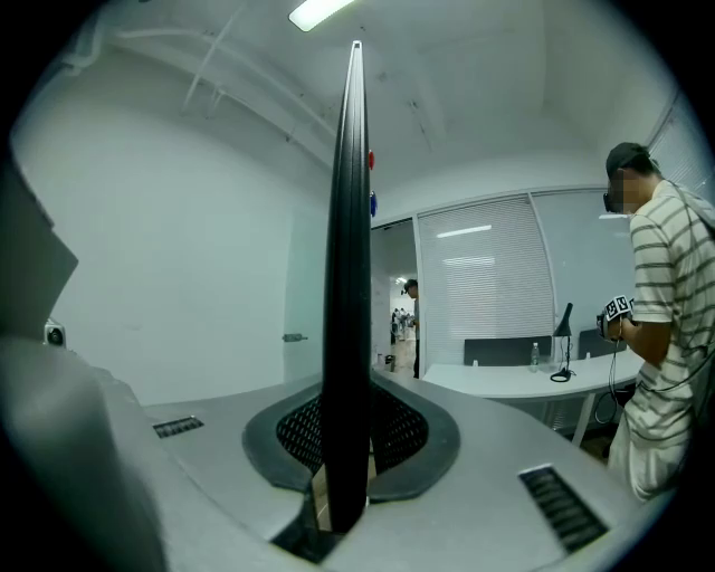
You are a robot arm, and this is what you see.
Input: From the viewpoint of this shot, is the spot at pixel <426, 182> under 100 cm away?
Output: no
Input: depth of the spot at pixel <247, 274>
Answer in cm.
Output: It's 129 cm away.
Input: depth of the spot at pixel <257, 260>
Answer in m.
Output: Its depth is about 1.38 m.
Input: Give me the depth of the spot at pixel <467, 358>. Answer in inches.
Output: 51 in, roughly.
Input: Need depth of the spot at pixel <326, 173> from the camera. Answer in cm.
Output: Maybe 225 cm.
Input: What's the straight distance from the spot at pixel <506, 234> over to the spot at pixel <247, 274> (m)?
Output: Somewhere around 2.36 m.
